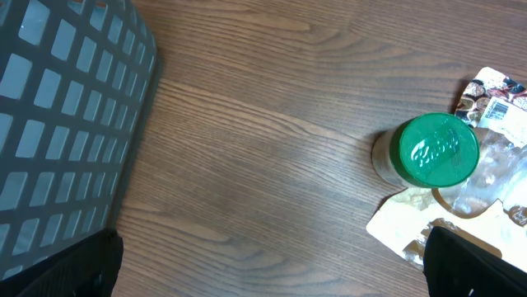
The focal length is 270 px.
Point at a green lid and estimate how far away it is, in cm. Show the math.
Position in the image: (434, 147)
Opposite edges: (434, 113), (434, 186)
Apparent size = 186 - 113 = 73 px
Real size ≈ 6.3 cm
Distance = focal length * real size / apparent size = 270 * 6.3 / 73 = 23.3 cm
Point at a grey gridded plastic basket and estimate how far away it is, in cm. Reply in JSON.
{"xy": [79, 64], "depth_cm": 20.2}
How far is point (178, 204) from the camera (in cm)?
33.2
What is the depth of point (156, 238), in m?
0.33
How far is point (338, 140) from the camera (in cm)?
32.0
